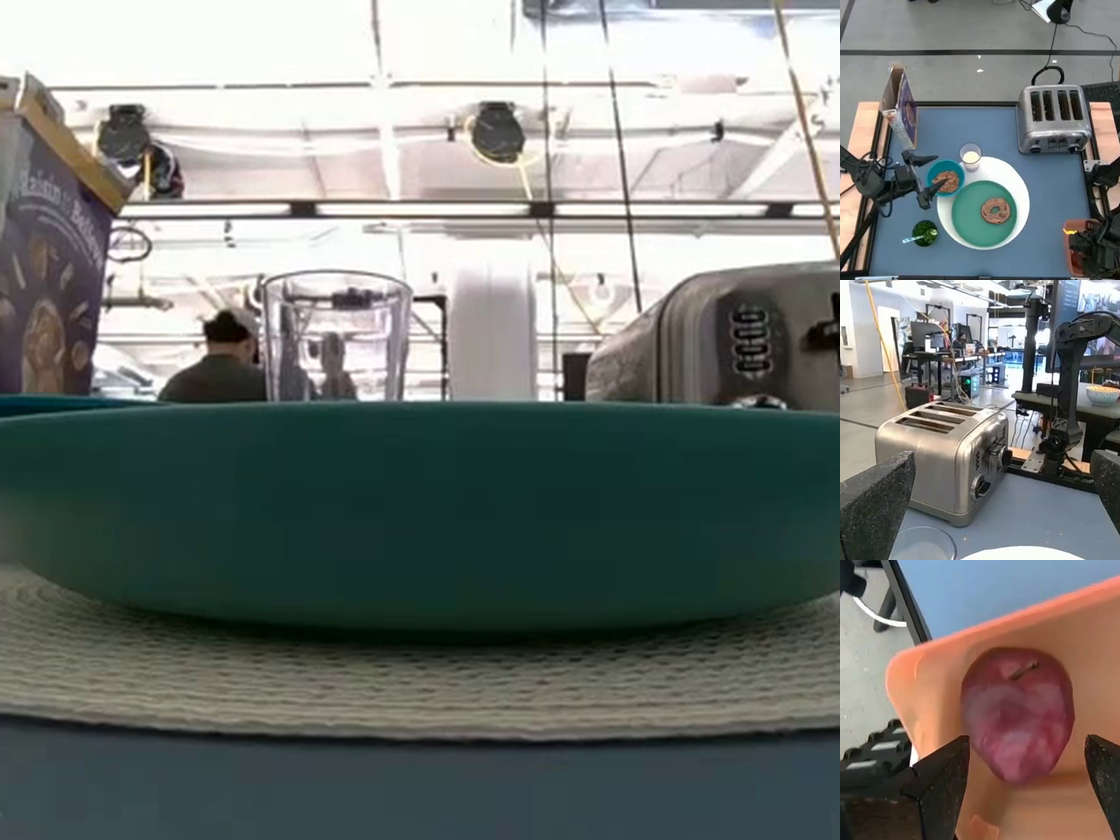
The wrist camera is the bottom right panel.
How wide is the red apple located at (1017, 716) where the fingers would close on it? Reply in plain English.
The red apple located at (1017, 716) is approximately 6.5 cm in width.
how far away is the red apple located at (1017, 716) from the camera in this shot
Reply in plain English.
The estimated depth of the red apple located at (1017, 716) from the camera is 13.7 cm.
